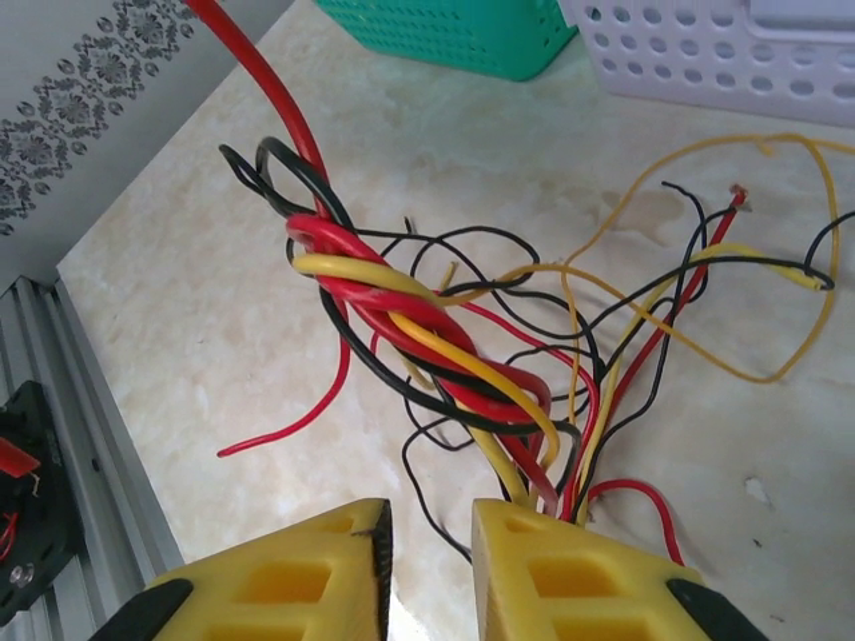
From the wrist camera, does the teal basket at (509, 39) show up left or right of the gripper? right
How far in the gripper's pointing direction does the teal basket at (509, 39) lie beyond the fingertips? In cm, please. No need to be exact. Digits only. 26
